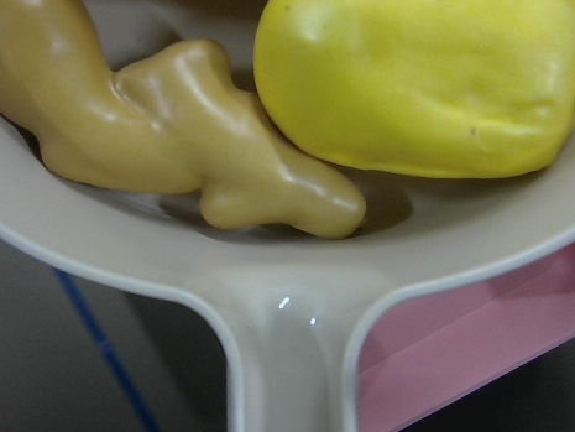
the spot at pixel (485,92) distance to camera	14.8cm
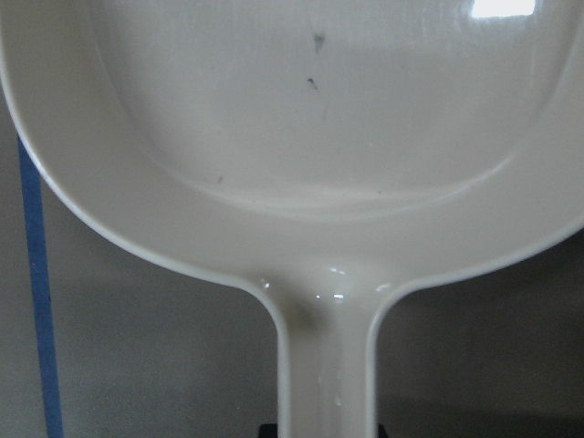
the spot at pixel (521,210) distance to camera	16.0cm
